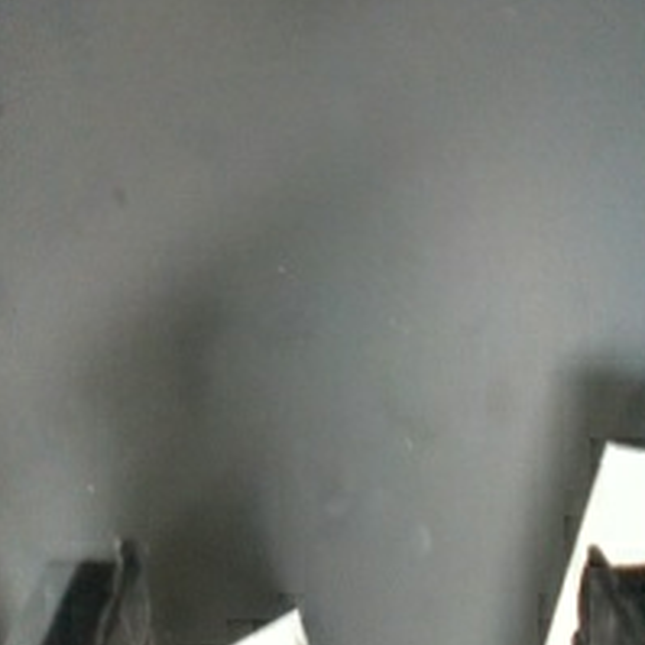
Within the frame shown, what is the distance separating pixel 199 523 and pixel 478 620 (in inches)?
4.22

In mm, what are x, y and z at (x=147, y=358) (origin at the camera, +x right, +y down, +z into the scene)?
(-53, 6, 157)

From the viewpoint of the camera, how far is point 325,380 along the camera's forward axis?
16.3 cm

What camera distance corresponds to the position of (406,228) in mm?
150

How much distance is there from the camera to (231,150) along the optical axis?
14.1cm

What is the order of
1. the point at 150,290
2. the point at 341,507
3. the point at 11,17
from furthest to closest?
1. the point at 341,507
2. the point at 150,290
3. the point at 11,17

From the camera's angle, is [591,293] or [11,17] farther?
[591,293]

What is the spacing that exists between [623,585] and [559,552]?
0.124 metres

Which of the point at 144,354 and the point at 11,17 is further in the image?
the point at 144,354

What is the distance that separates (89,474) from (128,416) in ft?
0.062

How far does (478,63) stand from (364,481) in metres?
0.084

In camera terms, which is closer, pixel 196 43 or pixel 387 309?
pixel 196 43

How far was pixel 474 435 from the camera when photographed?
172 millimetres

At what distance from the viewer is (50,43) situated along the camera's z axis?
0.131 m

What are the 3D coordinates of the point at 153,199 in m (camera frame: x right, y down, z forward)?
(-0.047, -0.019, 0.143)

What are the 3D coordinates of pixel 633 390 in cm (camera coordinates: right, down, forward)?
(10.5, 1.3, 17.1)

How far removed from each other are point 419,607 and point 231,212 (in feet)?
0.363

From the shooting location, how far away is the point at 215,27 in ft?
0.431

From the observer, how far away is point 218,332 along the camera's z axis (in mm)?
156

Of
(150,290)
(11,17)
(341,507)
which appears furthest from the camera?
(341,507)

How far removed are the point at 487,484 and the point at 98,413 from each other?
13.0 cm

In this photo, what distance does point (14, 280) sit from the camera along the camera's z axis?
148 millimetres

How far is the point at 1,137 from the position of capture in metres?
0.136
